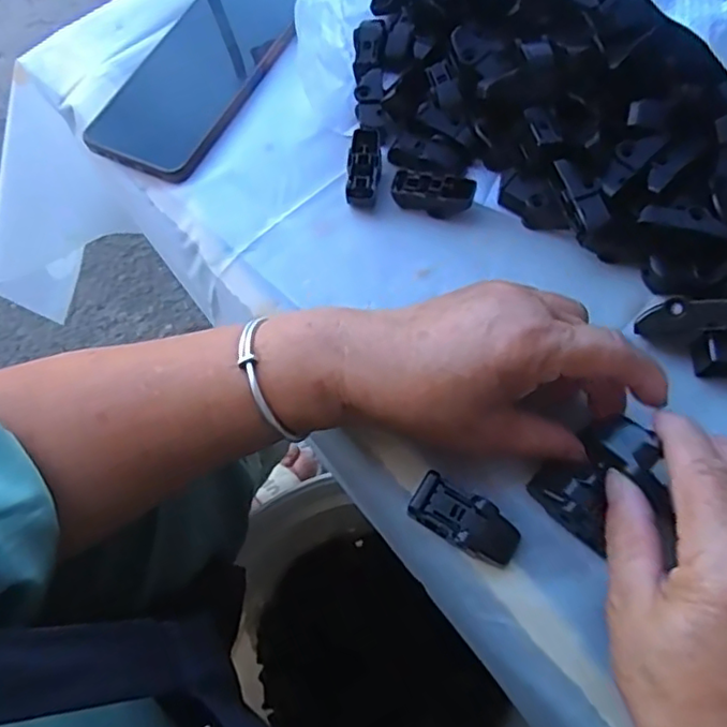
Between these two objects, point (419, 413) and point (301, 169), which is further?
point (301, 169)

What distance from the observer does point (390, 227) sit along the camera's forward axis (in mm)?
369

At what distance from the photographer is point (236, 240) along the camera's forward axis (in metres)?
0.368

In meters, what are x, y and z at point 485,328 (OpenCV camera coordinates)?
(0.050, -0.015, 0.266)

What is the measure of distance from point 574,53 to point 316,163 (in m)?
0.158

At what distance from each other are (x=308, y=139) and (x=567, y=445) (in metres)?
0.240

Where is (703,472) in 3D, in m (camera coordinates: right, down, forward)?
(0.126, 0.040, 0.242)

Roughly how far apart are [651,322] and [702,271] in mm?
42

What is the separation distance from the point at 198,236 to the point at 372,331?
0.150 meters

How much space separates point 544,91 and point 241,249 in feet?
0.618

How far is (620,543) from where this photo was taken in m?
0.263

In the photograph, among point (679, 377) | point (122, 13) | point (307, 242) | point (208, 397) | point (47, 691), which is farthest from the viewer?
point (122, 13)

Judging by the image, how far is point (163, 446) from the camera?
29.0 cm

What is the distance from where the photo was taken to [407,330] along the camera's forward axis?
0.913 ft

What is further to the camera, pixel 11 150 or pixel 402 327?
pixel 11 150

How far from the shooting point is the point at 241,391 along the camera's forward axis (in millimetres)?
281

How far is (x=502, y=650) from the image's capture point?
0.966 feet

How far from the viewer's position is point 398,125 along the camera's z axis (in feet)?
1.262

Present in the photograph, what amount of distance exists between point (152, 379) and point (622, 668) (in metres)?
0.219

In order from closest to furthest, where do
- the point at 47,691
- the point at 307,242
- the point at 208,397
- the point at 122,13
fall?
the point at 47,691
the point at 208,397
the point at 307,242
the point at 122,13

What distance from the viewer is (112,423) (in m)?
0.285

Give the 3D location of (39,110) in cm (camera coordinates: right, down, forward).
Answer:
(-24.3, -19.0, 47.2)

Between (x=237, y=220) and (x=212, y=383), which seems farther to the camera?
(x=237, y=220)
